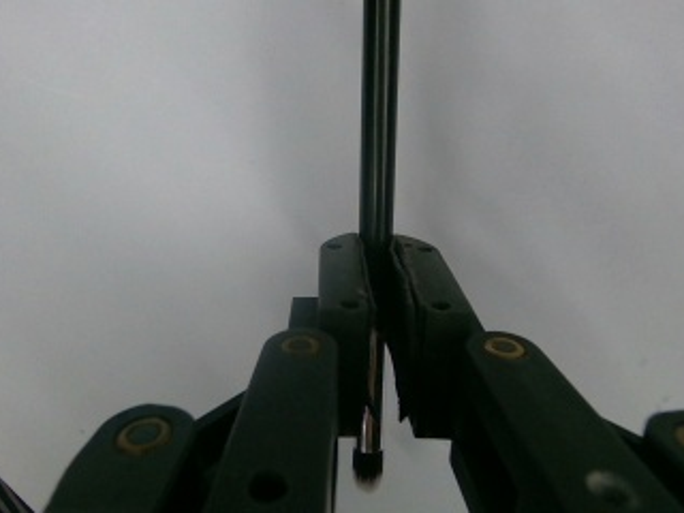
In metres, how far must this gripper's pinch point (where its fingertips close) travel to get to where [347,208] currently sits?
0.031

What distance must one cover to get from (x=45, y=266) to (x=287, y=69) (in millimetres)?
91

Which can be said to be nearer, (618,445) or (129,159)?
(618,445)

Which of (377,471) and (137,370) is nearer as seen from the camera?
(377,471)

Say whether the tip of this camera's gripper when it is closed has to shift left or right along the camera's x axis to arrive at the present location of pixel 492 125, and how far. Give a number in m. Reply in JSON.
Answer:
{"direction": "right", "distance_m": 0.036}

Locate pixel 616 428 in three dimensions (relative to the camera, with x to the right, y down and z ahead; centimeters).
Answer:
(3.7, 2.3, 6.3)

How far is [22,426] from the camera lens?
0.141 meters

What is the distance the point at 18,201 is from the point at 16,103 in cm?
2.8

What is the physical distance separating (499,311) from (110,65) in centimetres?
13.3

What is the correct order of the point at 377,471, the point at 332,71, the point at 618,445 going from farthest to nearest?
the point at 332,71, the point at 377,471, the point at 618,445

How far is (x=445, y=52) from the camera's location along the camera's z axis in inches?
5.11

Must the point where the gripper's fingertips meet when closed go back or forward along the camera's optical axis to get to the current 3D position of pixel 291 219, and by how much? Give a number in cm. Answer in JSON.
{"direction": "forward", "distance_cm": 2.2}

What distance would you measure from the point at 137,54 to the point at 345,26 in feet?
0.193

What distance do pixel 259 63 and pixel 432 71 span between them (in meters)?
0.049

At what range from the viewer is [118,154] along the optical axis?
13.2cm

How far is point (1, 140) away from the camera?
131mm

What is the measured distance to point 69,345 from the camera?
138 millimetres

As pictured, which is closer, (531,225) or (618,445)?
(618,445)

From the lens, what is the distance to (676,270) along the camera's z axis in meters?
0.138

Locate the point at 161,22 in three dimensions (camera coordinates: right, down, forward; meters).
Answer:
(-0.051, -0.065, 0.128)

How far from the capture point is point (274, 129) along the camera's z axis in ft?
0.433

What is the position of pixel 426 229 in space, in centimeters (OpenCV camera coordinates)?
(2.4, -0.8, 13.5)

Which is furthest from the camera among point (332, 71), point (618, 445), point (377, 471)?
point (332, 71)

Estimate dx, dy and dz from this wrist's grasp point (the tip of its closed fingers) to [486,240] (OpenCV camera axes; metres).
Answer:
(0.035, -0.011, 0.024)

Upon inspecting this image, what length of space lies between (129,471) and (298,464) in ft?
0.064

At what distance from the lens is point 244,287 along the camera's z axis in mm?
137

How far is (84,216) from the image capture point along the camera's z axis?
13.4cm
